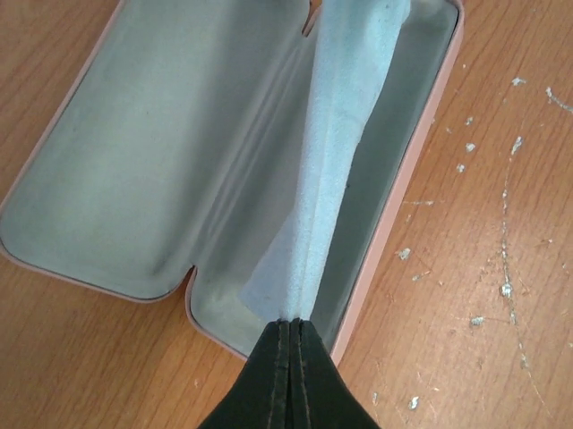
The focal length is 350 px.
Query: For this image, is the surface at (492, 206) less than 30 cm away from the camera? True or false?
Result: True.
